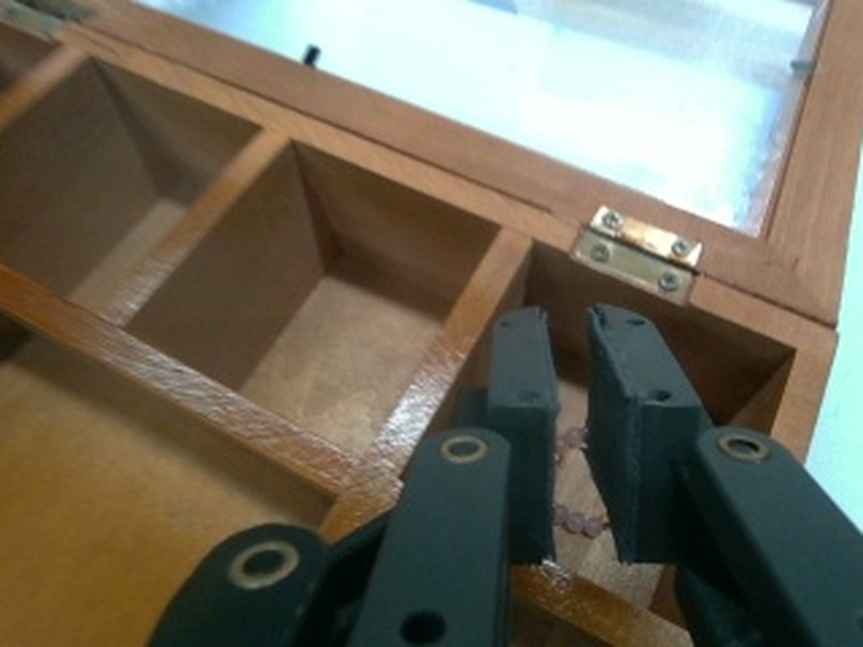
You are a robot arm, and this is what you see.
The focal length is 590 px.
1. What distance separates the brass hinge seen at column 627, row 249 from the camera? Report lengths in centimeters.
12.5cm
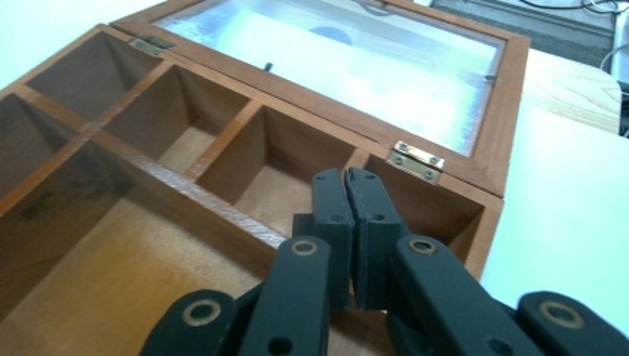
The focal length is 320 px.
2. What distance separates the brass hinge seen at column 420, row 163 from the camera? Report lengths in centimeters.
15.5cm
